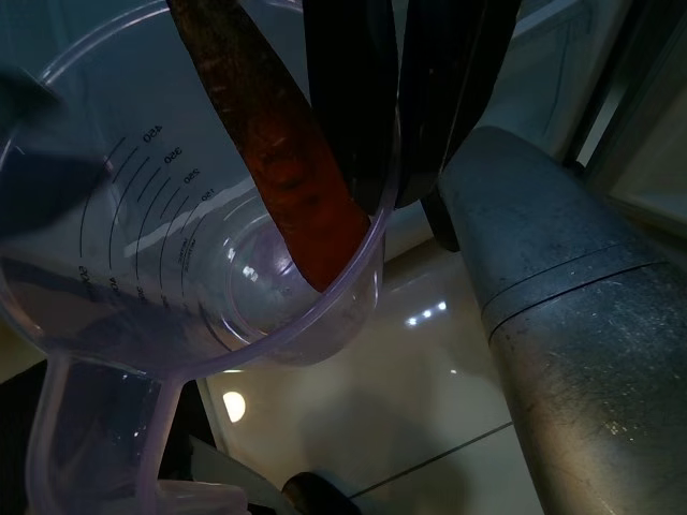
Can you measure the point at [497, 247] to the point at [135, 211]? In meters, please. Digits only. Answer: 0.147
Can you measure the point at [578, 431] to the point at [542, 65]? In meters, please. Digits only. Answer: 0.356
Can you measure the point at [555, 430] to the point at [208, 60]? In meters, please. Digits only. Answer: 0.142
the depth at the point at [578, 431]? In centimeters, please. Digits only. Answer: 12.8
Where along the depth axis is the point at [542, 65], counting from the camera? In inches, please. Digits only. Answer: 14.9
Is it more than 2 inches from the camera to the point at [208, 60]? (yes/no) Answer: yes
